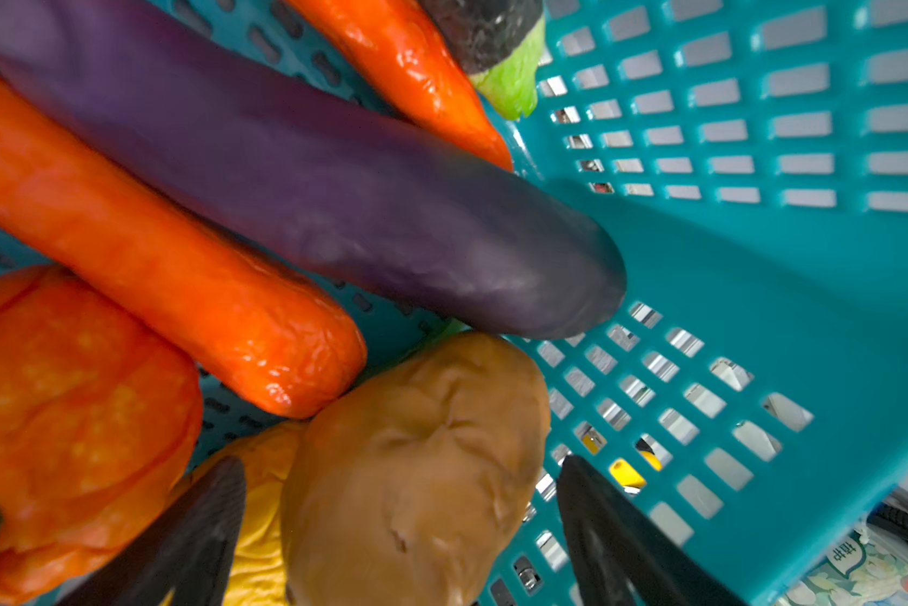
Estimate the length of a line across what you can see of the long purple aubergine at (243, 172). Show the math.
True size: about 3.5 cm
Edge pixels: (219, 225), (289, 77)
Size in the image = sqrt((289 - 219)^2 + (225 - 77)^2) = 164 px
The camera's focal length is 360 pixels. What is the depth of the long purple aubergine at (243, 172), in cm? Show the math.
Depth = focal length * true size / size in the image = 360 * 3.5 / 164 = 7.7 cm
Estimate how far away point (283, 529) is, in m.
0.086
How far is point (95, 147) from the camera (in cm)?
7.8
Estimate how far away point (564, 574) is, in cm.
10.8
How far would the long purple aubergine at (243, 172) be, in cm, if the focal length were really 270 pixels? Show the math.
Depth = focal length * true size / size in the image = 270 * 3.5 / 164 = 5.8 cm
